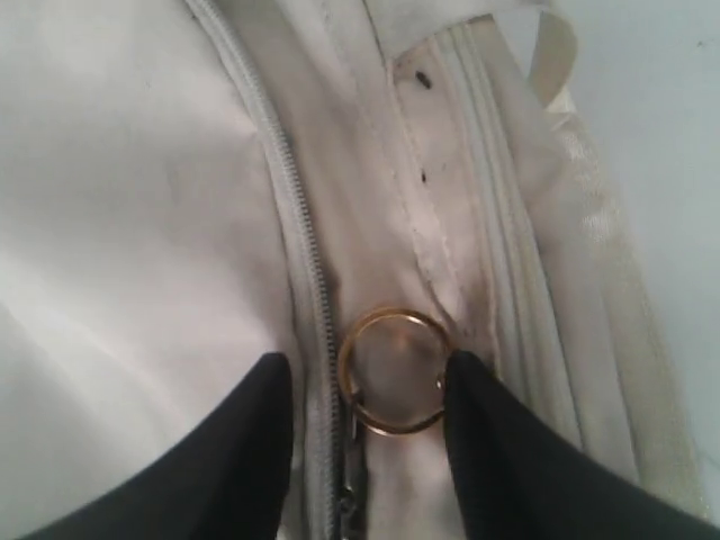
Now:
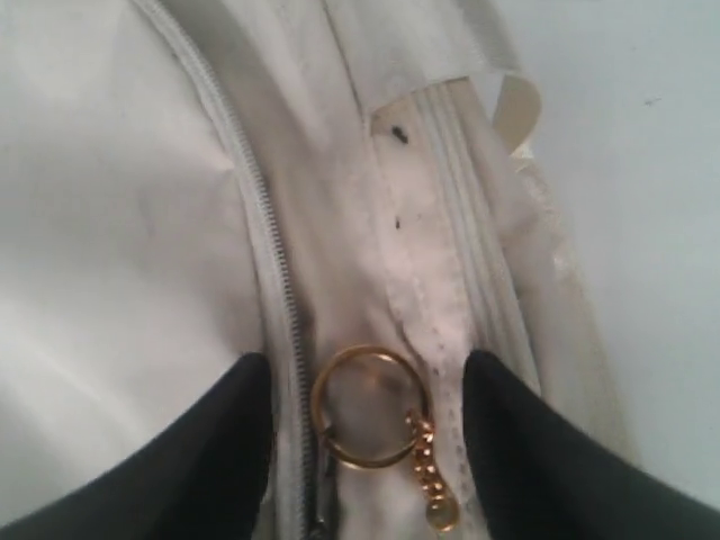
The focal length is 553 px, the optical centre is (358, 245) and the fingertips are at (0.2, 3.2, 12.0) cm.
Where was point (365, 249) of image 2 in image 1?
[389, 205]
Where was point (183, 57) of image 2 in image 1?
[203, 18]
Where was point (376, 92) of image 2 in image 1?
[399, 37]
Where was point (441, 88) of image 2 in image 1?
[465, 27]
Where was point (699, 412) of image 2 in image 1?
out of view
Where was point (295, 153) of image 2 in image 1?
[319, 108]
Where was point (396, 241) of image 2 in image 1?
[422, 195]
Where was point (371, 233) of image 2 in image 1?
[396, 188]
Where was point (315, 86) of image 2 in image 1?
[338, 35]
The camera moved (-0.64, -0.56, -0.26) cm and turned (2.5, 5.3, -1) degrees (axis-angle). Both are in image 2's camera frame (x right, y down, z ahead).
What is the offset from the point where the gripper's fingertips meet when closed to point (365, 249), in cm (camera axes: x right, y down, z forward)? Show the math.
In image 1: (389, 205)
Lens distortion: small
With the camera's turn undone = (389, 205) rotated by (-2.5, -5.3, 1) degrees = (338, 229)
Parallax in x = 338 - 365 = -27 px
Pixels from centre = 338 - 358 = -20 px
Depth = (focal length * move right - pixels from centre * move ahead) / parallax = (553 * (-0.64) - (-20) * (-0.26)) / (-27) = (-353.92 - 5.2) / (-27) = -359.12 / (-27) = 13.3 cm
Right of the camera = (x - centre x) * depth / focal length = (365 - 358) * 13.3 / 553 = 0.2 cm
Down from the camera = (y - centre y) * depth / focal length = (249 - 245) * 13.3 / 553 = 0.1 cm
From the fingertips = (right, down, depth) - fingertips = (0.2, 0.1, 13.3) - (0.2, 3.2, 12.0) = (0.0, -3.1, 1.3) cm
Between the fingers? no
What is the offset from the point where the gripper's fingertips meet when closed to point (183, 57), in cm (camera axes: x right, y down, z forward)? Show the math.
In image 1: (203, 18)
Lens distortion: small
With the camera's turn undone = (203, 18) rotated by (-2.5, -5.3, 1) degrees = (153, 36)
Parallax in x = 153 - 183 = -30 px
Pixels from centre = 153 - 358 = -205 px
Depth = (focal length * move right - pixels from centre * move ahead) / parallax = (553 * (-0.64) - (-205) * (-0.26)) / (-30) = (-353.92 - 53.3) / (-30) = -407.22 / (-30) = 13.6 cm
Right of the camera = (x - centre x) * depth / focal length = (183 - 358) * 13.6 / 553 = -4.3 cm
Down from the camera = (y - centre y) * depth / focal length = (57 - 245) * 13.6 / 553 = -4.6 cm
From the fingertips = (right, down, depth) - fingertips = (-4.3, -4.6, 13.6) - (0.2, 3.2, 12.0) = (-4.5, -7.8, 1.6) cm
Between the fingers? no
